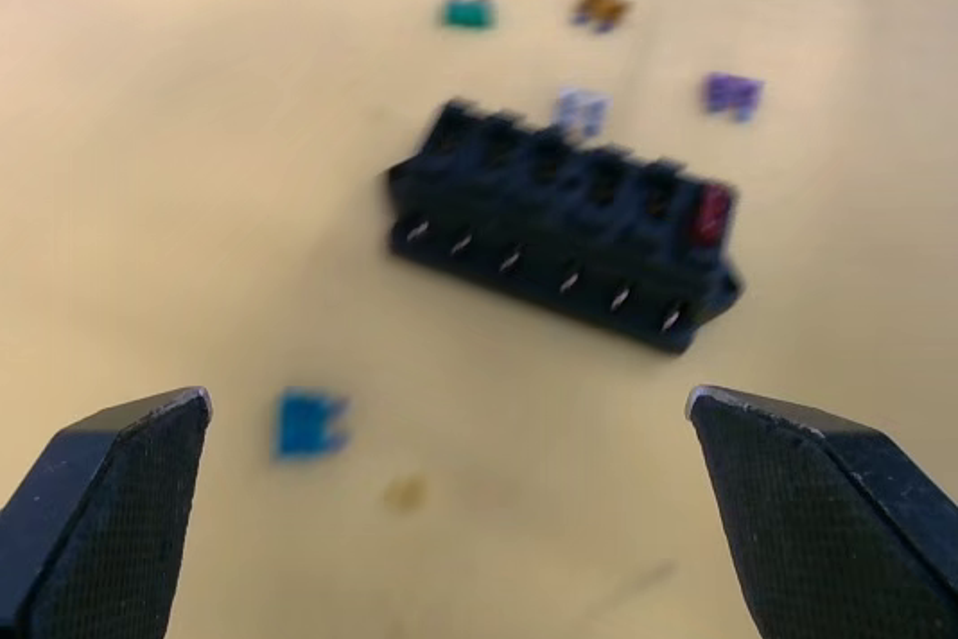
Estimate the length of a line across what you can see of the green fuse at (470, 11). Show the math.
Actual size ~ 1.9 cm
Endpoints: (443, 10), (492, 13)
Size in the image = sqrt((492 - 443)**2 + (13 - 10)**2) = 49 px
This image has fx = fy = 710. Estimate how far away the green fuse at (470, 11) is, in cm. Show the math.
Distance = focal length * actual size / size in the image = 710 * 1.9 / 49 = 27.5 cm
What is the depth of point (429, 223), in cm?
20.4
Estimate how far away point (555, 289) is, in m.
0.197
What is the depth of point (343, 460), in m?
0.182
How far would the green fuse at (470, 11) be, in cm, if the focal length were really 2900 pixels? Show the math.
Distance = focal length * actual size / size in the image = 2900 * 1.9 / 49 = 112.4 cm
